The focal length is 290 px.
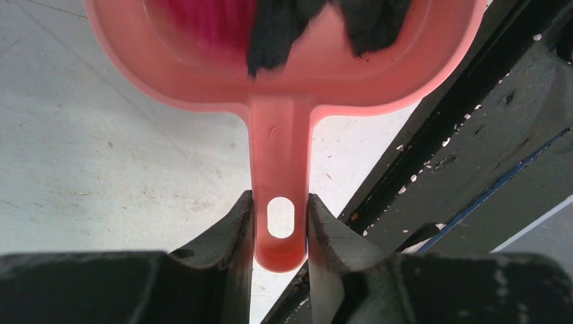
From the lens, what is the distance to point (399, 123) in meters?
0.175

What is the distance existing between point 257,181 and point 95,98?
0.109 meters

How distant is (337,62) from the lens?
0.408 ft

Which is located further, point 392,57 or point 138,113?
point 138,113

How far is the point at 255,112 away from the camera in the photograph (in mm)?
114

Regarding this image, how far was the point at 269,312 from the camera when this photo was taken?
1.139 feet

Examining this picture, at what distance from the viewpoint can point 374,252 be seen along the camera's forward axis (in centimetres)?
7.5

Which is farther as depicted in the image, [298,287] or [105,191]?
[298,287]

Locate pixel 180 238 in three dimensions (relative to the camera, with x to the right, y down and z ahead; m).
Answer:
(-0.092, 0.064, 0.246)

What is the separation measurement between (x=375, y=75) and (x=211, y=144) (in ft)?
0.352

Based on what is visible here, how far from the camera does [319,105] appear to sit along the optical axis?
0.366 feet

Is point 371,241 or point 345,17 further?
point 371,241

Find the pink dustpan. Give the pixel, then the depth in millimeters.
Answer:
(290, 81), 125 millimeters

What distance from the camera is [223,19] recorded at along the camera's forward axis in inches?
4.63

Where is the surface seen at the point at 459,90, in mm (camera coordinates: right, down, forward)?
(98, -42, 164)

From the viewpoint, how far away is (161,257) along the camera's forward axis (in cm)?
3.6

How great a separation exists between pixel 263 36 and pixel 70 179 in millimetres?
175

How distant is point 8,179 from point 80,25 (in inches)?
5.36
